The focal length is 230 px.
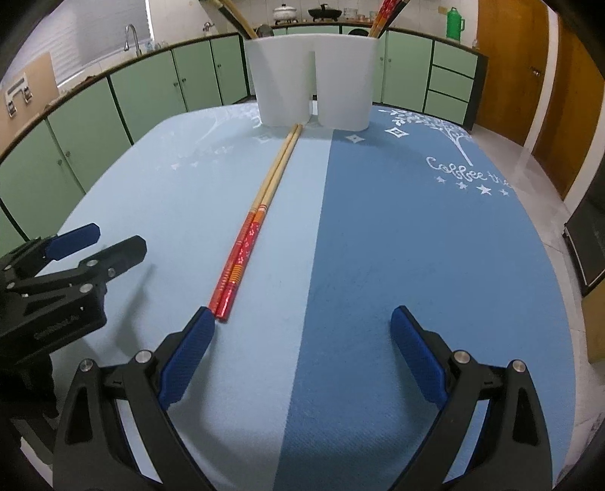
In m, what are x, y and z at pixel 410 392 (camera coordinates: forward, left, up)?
(0.088, -0.053, -0.072)

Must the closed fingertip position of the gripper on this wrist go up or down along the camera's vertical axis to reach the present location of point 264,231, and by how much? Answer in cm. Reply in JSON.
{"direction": "up", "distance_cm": 4.7}

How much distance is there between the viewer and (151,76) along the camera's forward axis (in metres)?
0.896

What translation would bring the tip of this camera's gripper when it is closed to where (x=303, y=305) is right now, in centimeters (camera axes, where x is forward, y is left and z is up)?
(-0.7, 0.1, 0.5)

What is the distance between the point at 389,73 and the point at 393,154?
182.5 centimetres

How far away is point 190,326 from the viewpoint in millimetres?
89

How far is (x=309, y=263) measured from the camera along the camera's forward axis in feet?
0.455

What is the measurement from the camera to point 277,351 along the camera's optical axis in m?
0.107

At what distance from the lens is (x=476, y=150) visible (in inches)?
9.14

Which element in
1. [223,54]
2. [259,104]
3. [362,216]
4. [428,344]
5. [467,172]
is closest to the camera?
[428,344]

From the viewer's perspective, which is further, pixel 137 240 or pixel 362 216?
pixel 362 216

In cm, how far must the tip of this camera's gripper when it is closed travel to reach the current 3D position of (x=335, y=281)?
2.4

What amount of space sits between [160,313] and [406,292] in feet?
0.491

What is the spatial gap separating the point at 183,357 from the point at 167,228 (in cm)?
12.5

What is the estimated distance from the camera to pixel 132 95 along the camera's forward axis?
0.861 meters

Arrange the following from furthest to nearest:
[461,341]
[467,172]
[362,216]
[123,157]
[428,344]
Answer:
[123,157], [467,172], [362,216], [461,341], [428,344]

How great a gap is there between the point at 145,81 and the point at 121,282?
1518 mm

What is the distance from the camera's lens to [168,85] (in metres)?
1.054

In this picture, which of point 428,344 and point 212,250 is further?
point 212,250

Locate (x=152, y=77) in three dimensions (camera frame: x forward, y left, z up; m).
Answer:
(0.913, 0.937, 1.051)

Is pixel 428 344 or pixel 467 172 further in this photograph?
pixel 467 172

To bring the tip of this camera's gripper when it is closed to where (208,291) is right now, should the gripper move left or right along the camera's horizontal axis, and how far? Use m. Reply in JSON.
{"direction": "left", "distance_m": 0.058}

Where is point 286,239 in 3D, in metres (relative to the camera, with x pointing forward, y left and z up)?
(0.151, 0.011, 0.005)

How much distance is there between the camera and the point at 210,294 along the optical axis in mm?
128

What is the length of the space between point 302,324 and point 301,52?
0.254 m

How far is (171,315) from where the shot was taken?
4.71 inches

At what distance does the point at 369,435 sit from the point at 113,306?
180 millimetres
